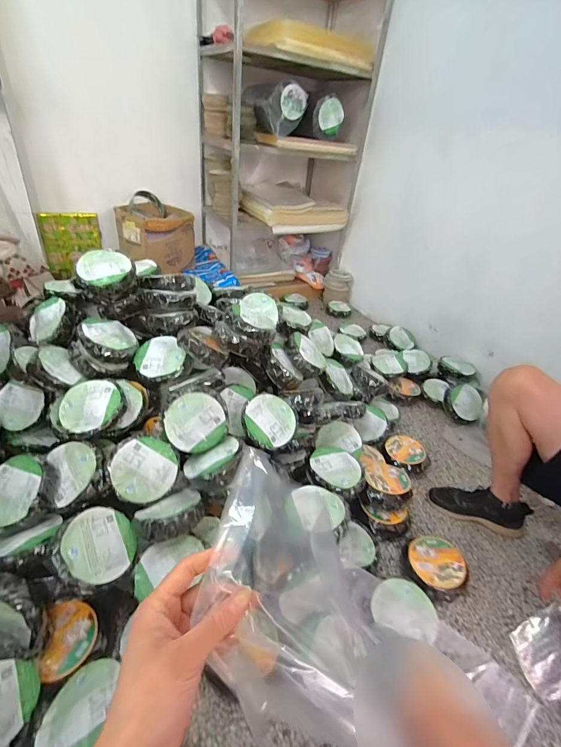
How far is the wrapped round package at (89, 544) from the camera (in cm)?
79.5
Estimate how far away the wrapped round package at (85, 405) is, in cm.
96.5
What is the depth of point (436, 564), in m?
0.950
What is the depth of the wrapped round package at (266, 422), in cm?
106.1
